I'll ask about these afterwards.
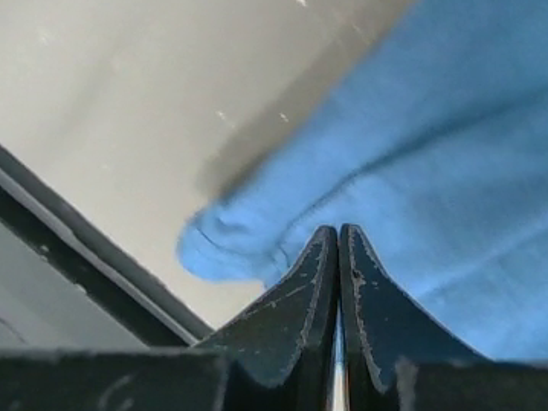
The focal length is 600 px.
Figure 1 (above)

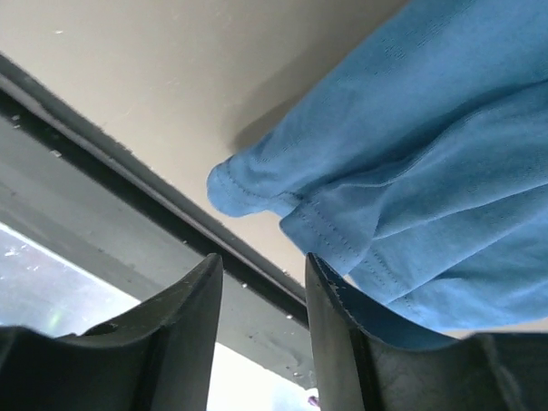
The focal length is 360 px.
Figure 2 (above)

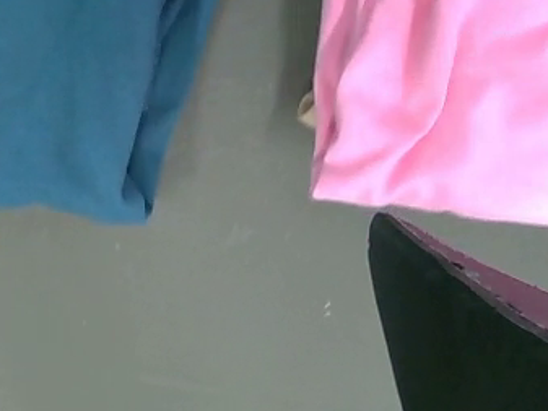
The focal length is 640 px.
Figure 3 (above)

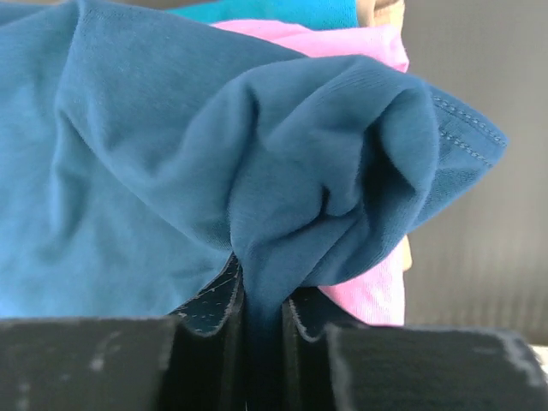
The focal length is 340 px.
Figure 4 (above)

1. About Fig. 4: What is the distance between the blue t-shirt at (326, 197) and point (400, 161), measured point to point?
Approximately 0.9 inches.
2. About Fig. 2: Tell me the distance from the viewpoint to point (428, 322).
Looks like 7.8 inches.
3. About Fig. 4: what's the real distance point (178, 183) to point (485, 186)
8.4 inches
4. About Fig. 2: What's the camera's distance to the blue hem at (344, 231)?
Depth: 5.9 inches.
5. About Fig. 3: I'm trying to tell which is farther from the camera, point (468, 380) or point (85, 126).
Point (85, 126) is the farther one.
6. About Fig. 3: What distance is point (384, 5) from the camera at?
The camera is 8.7 inches from point (384, 5).
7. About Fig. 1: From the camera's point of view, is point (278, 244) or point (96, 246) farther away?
Point (96, 246) is deeper.
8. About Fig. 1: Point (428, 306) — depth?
Estimated at 7.6 inches.
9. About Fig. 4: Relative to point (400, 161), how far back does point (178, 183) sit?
Roughly 1.0 inches.
